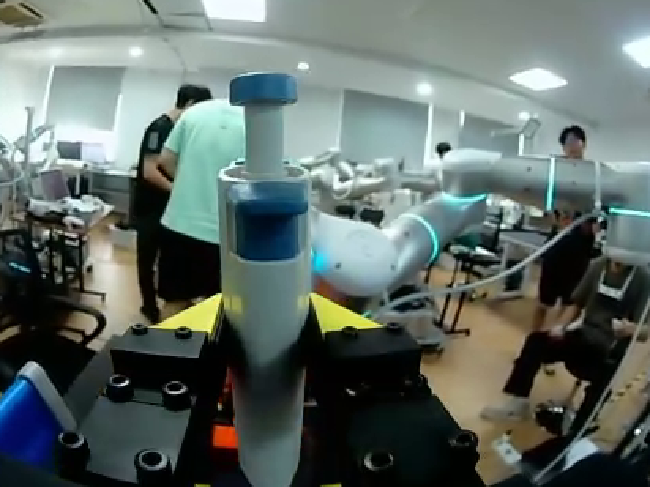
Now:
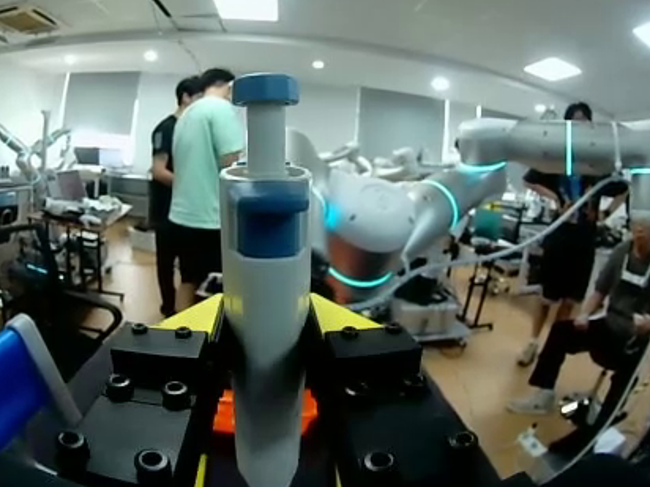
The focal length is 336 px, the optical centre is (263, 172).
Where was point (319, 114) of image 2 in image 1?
[302, 116]
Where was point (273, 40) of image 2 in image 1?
[259, 40]
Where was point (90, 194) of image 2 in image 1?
[72, 191]
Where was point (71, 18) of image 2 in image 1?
[58, 12]
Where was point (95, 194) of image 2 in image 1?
[76, 191]
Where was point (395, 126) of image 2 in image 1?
[377, 129]
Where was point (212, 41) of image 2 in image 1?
[198, 40]
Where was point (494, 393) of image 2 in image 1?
[469, 399]
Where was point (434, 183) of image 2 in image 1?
[415, 217]
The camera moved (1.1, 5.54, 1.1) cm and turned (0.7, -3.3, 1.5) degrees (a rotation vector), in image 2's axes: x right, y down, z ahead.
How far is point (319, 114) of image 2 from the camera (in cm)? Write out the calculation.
Same point in image 1: (302, 116)
Lens distortion: small
Without the rotation = (302, 116) rotated by (-0.7, 3.3, -1.5) degrees = (320, 119)
Parallax in y = 119 - 114 = 5 px, too small to triangulate
Depth ~ 527.6 cm
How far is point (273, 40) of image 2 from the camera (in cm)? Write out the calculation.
Same point in image 1: (259, 40)
Lens distortion: too large to triangulate
Depth ~ 364.8 cm
